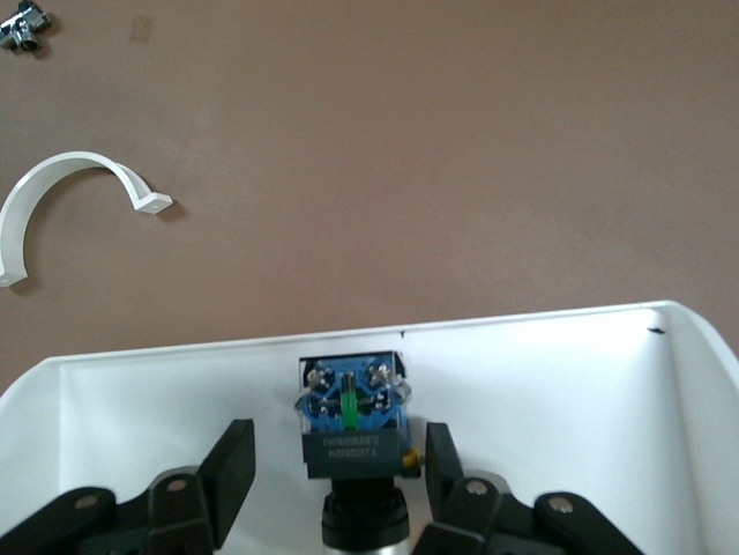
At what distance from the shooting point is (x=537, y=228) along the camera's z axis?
0.38 meters

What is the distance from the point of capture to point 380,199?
40.2 cm

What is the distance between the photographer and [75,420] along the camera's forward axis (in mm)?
186

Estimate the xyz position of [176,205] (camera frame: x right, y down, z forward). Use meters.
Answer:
(-0.193, -0.073, 0.437)

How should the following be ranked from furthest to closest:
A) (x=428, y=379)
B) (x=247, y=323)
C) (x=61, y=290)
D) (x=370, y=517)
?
1. (x=61, y=290)
2. (x=247, y=323)
3. (x=428, y=379)
4. (x=370, y=517)

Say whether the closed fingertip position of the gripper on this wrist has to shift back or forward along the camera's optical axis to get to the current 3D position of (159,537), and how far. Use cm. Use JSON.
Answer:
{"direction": "back", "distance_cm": 7.2}

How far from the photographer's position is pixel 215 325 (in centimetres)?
41.7

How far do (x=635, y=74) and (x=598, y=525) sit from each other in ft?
1.31

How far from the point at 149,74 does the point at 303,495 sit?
45.6 centimetres

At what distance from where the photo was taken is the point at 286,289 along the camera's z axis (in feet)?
1.34

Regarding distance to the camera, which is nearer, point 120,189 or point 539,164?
point 539,164

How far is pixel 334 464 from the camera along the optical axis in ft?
0.48

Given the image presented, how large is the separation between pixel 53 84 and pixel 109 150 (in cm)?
10.7

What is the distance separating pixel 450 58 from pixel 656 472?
367 mm

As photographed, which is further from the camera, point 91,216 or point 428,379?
point 91,216

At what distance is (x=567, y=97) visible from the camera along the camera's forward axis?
384mm

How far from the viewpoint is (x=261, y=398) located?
174 mm

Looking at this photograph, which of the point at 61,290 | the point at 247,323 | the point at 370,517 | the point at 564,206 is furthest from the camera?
the point at 61,290

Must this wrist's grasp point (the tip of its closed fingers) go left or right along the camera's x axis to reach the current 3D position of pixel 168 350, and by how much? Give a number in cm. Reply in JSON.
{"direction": "left", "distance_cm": 7.3}

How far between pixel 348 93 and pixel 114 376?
331mm

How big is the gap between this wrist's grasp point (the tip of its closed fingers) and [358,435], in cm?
2.1

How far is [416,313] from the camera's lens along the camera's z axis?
0.39 meters

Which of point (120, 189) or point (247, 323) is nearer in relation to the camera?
point (247, 323)

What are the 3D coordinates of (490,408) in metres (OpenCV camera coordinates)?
(0.045, 0.050, 0.171)

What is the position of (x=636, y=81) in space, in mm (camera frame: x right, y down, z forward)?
(225, -168, 376)

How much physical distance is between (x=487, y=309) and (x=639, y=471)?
0.725 feet

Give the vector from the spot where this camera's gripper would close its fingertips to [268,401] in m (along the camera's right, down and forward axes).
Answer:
(-0.030, -0.012, 0.010)
